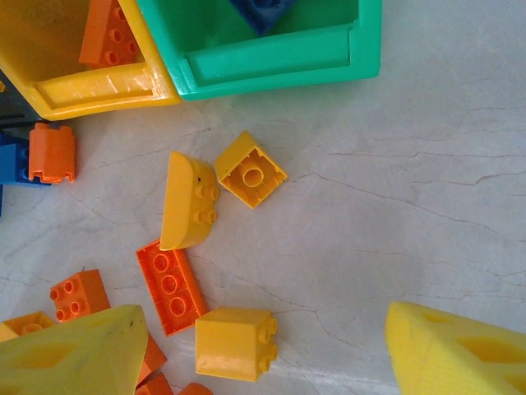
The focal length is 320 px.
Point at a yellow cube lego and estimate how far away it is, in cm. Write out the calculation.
Pixel: (234, 341)
Edges: (195, 344), (275, 344)
Apparent span = 275 - 195 = 80 px
Physical span ≈ 4.8 cm
Distance = focal length * physical span / apparent span = 320 * 4.8 / 80 = 19.2 cm
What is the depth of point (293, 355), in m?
0.203
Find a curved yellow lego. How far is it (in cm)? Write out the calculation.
Pixel: (188, 202)
Edges: (186, 248), (196, 158)
Apparent span = sqrt((196 - 186)^2 + (248 - 158)^2) = 91 px
Physical span ≈ 5.8 cm
Distance = focal length * physical span / apparent span = 320 * 5.8 / 91 = 20.4 cm
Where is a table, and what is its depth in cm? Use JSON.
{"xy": [411, 189], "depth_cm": 18.7}
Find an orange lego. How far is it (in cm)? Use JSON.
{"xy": [111, 37], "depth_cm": 22.8}
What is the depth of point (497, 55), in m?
0.177
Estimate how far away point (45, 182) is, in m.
0.266
